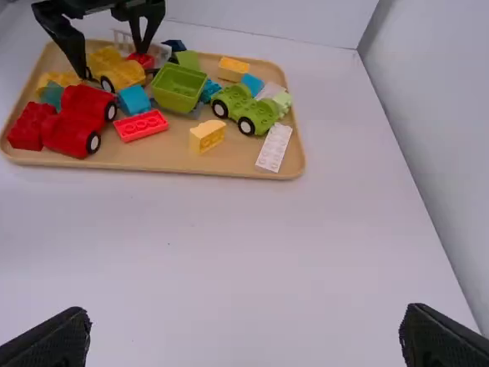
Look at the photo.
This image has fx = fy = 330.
**How big is the sideways gap from the hand to the black wheel at (219,108), and which way?
A. 4.0 cm right B. 4.0 cm left**
B. 4.0 cm left

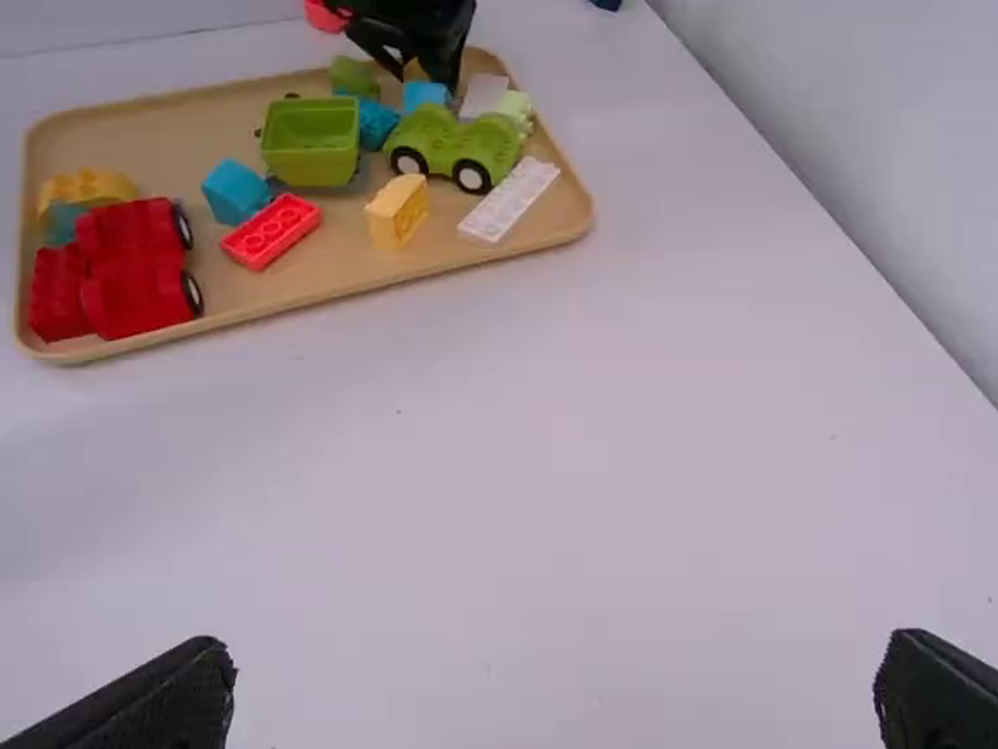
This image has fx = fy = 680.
**How big is the sideways gap from the hand to the yellow block at (398,208), and which way?
A. 10.7 cm right B. 10.7 cm left**
B. 10.7 cm left

